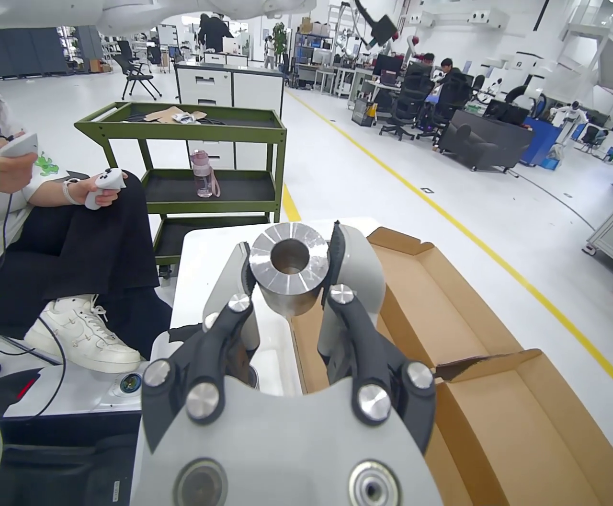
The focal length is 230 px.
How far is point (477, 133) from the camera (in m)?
2.745
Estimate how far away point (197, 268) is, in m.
0.551
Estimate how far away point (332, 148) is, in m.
2.962
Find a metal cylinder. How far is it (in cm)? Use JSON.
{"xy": [290, 289], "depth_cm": 10.1}
